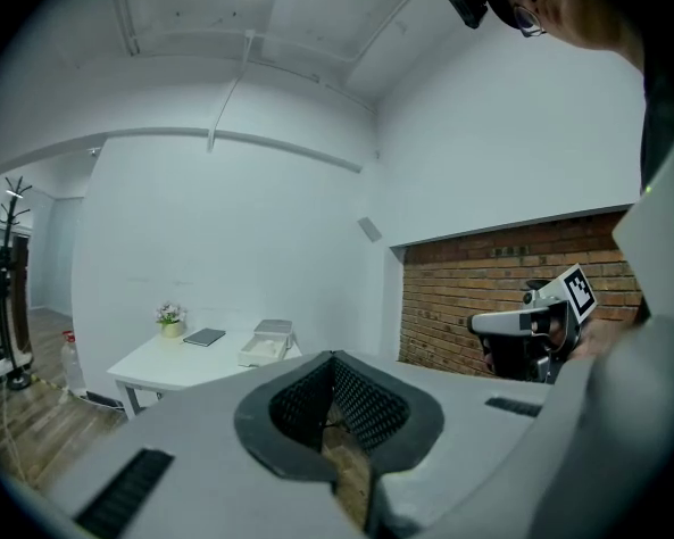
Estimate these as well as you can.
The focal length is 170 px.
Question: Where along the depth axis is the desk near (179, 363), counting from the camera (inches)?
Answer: 18.9 inches

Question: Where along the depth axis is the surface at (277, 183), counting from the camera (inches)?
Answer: 44.0 inches

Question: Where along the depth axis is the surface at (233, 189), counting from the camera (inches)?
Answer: 38.6 inches

